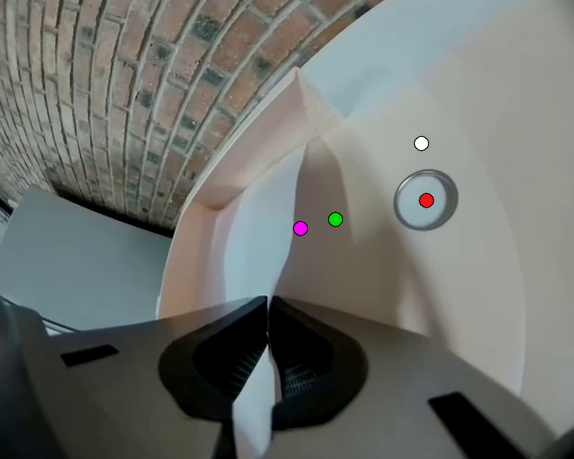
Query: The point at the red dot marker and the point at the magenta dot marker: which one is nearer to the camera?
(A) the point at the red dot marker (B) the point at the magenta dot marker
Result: A
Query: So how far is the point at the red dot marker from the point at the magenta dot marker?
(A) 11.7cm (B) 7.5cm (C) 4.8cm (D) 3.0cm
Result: B
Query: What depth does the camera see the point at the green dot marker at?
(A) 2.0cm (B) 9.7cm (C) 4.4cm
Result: B
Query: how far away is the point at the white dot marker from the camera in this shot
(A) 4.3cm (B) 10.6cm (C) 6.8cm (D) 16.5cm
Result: C
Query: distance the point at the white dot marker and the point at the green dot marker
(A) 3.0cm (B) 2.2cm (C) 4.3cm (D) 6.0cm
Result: D
